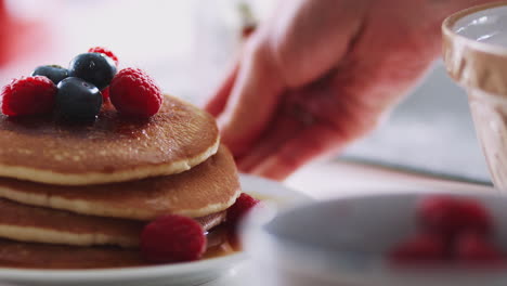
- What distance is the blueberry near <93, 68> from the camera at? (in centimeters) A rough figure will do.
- About 43 centimetres
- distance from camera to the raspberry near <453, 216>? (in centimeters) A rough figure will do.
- About 28 centimetres
